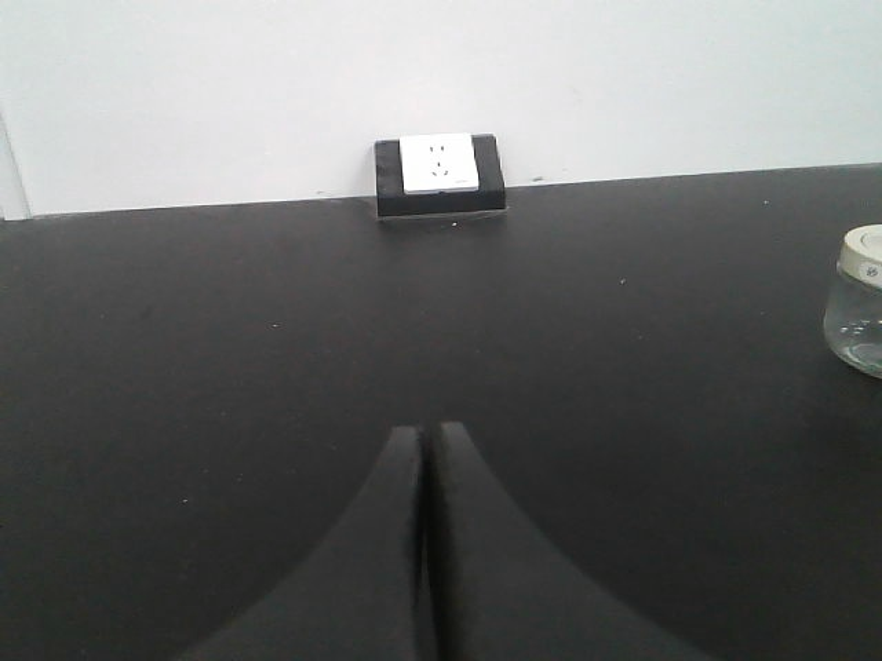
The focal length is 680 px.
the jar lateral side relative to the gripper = right
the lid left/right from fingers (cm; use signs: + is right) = +26.8
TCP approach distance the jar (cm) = 28.7
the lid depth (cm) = 41.9
